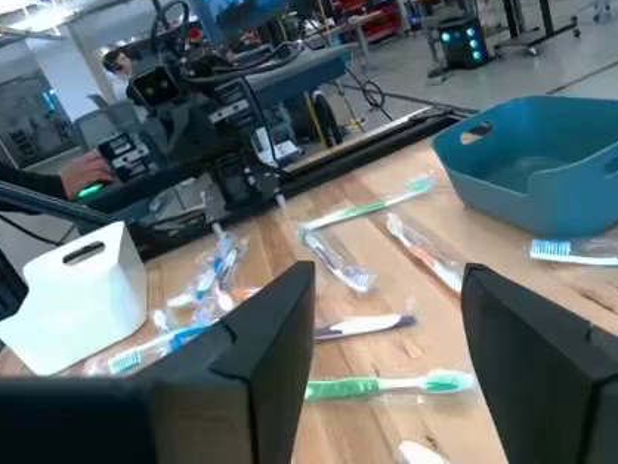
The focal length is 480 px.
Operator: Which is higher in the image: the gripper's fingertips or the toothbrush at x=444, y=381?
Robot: The gripper's fingertips.
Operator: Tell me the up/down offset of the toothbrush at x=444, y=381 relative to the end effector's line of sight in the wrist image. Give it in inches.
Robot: 6.4 inches down.
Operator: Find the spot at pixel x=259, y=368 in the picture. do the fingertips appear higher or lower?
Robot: Higher.
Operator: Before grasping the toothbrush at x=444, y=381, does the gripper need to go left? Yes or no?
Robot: No.
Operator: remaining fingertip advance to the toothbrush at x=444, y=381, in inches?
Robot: Approximately 6.0 inches.
